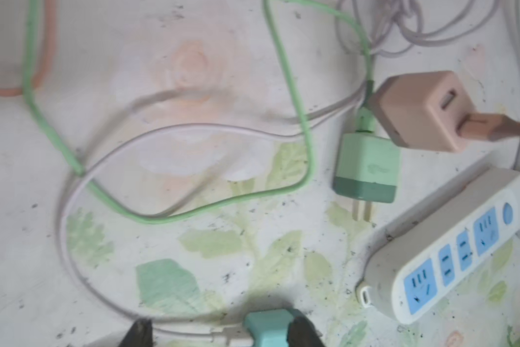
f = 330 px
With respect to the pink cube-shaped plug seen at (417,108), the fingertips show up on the left side of the frame.
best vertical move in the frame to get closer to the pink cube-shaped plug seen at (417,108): up
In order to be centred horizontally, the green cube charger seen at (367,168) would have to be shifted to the left.
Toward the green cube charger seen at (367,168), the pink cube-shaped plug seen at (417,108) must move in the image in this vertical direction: down.
